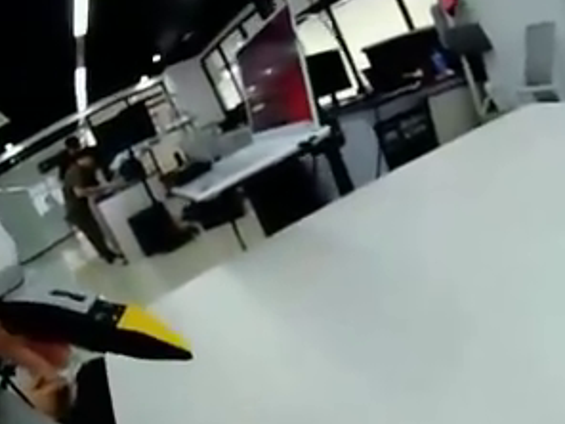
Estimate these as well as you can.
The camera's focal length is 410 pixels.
Less than 330 centimetres between the lens and the spot at 228,44?
A: No
B: Yes
-> A
In terms of depth, which comes first from the camera: the spot at 336,396 or the spot at 443,316?
A: the spot at 336,396
B: the spot at 443,316
-> A
Quick one: depth of the spot at 84,184?
A: 367 centimetres
B: 201 centimetres
-> A
Depth of the spot at 245,58 from the viewer?
A: 88 centimetres
B: 57 centimetres
-> A
Which is more close to camera, the spot at 262,37 or the spot at 73,88?
A: the spot at 262,37
B: the spot at 73,88
-> A
Report the point-to-point distance between the spot at 73,88 and the spot at 228,44.
A: 203 centimetres
B: 711 centimetres
C: 380 centimetres
D: 1331 centimetres
-> A
